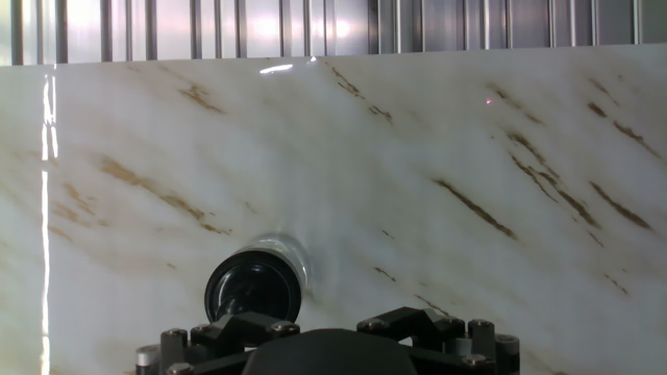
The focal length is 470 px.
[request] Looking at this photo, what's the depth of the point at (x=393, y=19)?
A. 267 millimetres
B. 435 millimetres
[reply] B
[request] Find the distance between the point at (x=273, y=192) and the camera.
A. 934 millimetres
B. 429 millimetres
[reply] B
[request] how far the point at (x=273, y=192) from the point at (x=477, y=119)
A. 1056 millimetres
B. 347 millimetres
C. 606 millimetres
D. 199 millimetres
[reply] D
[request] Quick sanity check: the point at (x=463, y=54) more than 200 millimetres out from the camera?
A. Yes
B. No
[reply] A
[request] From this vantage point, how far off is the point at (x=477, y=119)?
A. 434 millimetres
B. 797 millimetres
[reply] A
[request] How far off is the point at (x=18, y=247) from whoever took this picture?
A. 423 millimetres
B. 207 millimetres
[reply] A
